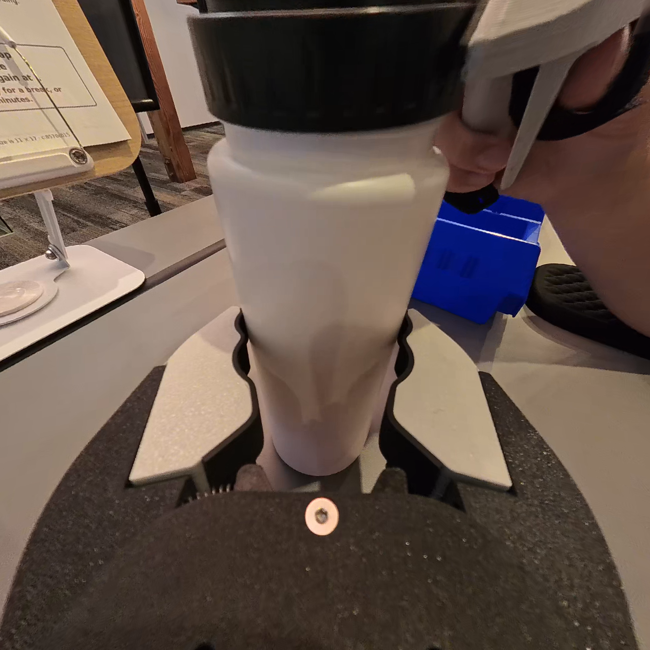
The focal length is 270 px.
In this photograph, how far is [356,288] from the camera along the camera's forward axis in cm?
7.9

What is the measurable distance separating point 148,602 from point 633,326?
1.244 feet

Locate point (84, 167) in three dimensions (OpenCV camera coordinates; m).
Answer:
(-0.208, -0.136, 0.236)

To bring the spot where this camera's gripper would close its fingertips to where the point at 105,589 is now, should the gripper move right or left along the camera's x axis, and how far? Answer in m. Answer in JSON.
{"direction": "left", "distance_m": 0.032}

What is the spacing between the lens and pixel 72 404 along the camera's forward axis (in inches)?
8.57

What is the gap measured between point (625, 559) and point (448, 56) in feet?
0.869

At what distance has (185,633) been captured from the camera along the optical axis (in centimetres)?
3.7

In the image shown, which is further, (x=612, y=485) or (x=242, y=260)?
(x=612, y=485)

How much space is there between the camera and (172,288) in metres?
0.329

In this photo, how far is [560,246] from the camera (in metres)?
0.427

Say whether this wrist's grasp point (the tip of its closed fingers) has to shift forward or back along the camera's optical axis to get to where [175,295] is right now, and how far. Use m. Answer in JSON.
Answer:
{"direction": "forward", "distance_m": 0.175}

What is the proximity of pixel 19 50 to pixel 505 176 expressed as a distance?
1.143 ft

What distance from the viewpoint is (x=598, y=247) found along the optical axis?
0.199m

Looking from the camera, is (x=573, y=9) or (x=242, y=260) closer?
(x=573, y=9)

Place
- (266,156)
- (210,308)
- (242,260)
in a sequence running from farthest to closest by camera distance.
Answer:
(210,308) > (242,260) > (266,156)

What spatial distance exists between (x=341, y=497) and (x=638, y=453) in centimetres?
28.4

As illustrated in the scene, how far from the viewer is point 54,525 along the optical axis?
1.99 inches

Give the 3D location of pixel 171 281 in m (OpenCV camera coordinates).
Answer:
(-0.191, -0.054, 0.338)

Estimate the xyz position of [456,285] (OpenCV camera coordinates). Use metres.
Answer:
(0.136, -0.040, 0.281)

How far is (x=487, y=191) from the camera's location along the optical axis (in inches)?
6.25

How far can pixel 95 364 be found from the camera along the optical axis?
24.5 cm

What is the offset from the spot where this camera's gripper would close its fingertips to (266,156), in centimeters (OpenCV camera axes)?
(-1.2, -2.9, -8.5)

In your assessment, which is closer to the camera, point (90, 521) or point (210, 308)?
point (90, 521)

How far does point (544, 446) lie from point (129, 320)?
0.344m

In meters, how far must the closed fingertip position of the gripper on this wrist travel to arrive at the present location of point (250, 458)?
0.085

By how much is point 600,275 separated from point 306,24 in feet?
0.947

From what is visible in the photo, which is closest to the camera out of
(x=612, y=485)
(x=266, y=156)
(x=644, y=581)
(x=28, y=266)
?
(x=266, y=156)
